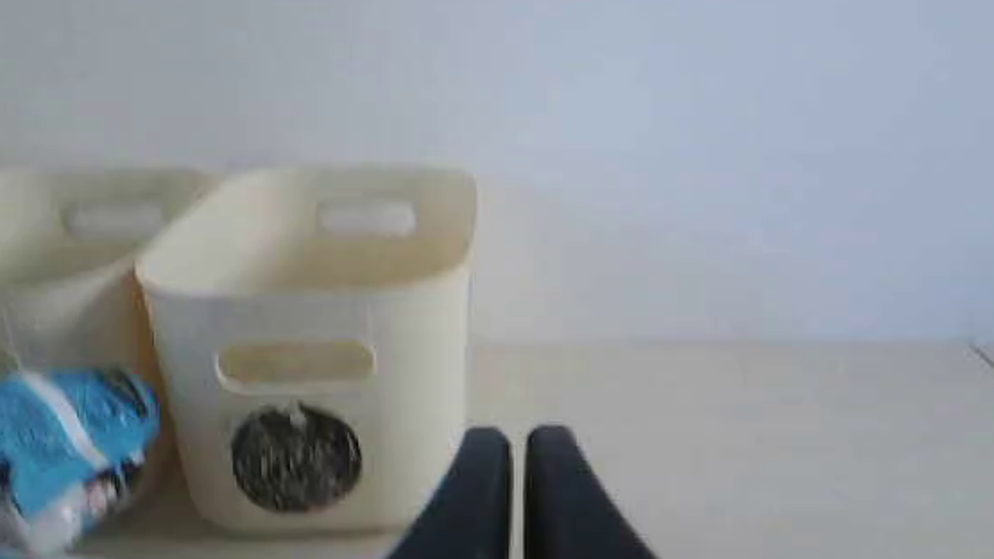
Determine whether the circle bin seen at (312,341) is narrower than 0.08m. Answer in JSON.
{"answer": false}
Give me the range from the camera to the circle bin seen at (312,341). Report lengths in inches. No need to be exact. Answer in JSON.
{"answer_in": 17}
